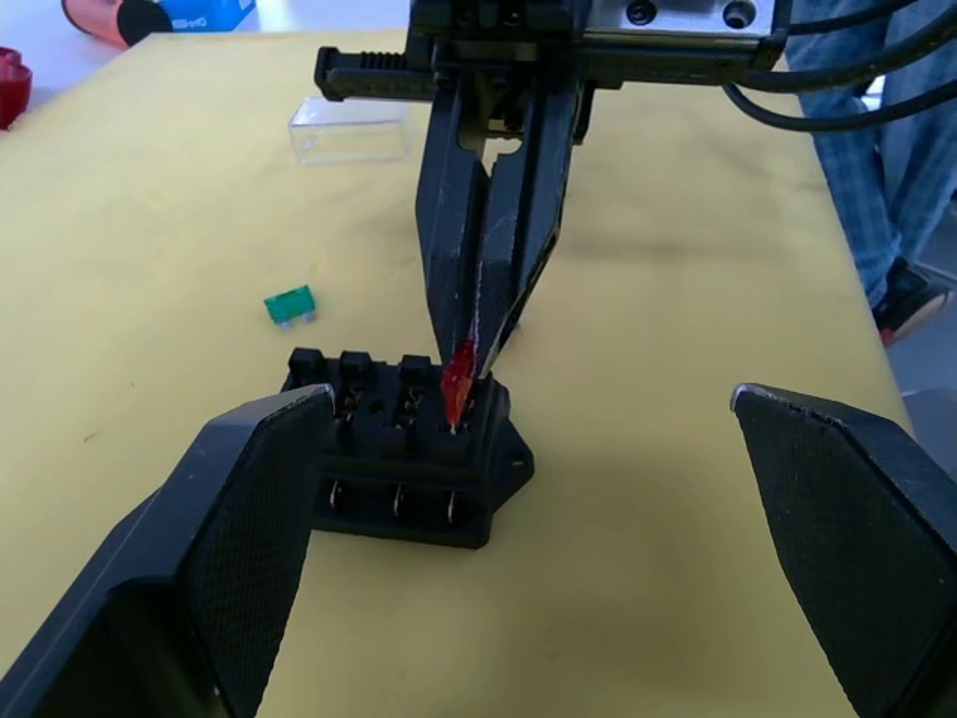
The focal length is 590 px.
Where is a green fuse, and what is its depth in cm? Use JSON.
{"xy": [290, 305], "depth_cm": 23.2}
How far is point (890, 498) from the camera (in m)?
0.063
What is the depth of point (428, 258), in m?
0.139
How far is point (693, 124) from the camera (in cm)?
31.7
